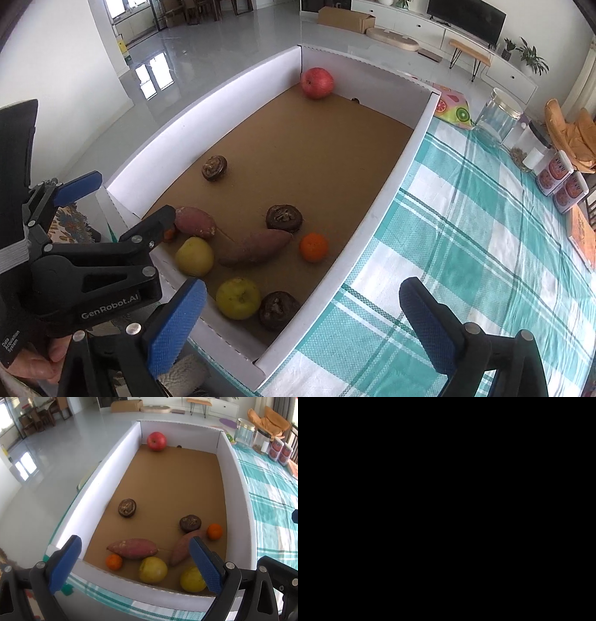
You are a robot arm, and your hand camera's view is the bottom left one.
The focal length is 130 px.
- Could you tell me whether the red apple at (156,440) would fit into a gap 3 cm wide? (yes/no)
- No.
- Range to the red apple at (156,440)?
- 40.5 cm.
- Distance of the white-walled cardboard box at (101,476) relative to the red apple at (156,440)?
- 24.1 cm.
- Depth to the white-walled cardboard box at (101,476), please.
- 27.2 cm.
